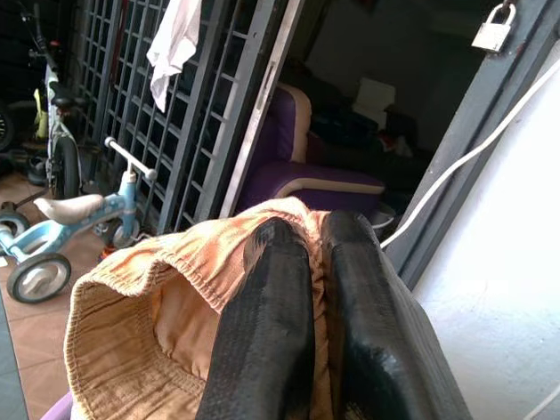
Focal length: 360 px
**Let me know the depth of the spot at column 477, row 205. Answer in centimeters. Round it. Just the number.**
73

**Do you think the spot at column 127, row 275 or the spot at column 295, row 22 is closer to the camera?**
spot at column 127, row 275

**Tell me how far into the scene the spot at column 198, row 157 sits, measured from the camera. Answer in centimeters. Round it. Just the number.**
134

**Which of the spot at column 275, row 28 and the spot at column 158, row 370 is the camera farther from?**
spot at column 275, row 28

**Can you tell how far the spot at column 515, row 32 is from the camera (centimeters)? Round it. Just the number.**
61

